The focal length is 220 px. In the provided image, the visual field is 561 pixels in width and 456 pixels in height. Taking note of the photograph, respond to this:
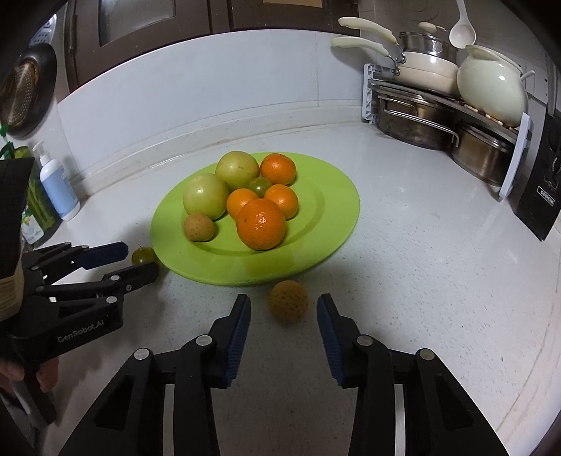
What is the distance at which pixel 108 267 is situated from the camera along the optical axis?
0.596 ft

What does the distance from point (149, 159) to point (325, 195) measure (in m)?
0.371

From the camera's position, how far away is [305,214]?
0.207 meters

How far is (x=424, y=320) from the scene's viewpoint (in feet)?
0.412

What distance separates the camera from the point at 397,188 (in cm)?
24.7

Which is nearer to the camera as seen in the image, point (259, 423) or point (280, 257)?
point (259, 423)

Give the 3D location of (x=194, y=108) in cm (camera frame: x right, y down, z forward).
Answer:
(-17.9, -26.6, 34.6)

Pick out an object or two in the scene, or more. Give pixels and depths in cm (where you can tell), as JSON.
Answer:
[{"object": "blue pump bottle", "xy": [58, 184]}, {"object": "small rough-skinned orange fruit", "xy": [288, 301], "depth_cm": 12.7}, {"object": "biggest mandarin", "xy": [261, 223], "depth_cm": 15.7}, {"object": "pot rack", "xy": [477, 112]}, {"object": "small tan round fruit", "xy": [198, 227], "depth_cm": 17.6}]

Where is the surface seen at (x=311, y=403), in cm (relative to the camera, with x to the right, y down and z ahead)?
(1.6, 9.3, 9.8)

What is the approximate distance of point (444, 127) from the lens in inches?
11.74

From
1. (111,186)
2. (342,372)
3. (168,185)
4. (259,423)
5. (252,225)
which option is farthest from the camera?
(111,186)

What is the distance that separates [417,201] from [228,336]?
0.834 feet

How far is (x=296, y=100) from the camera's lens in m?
0.413

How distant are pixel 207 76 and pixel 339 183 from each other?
34.5cm

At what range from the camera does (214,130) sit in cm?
38.2

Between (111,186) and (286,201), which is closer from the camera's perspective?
(286,201)

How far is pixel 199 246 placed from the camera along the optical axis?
18.1cm

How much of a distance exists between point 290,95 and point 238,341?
1.590ft
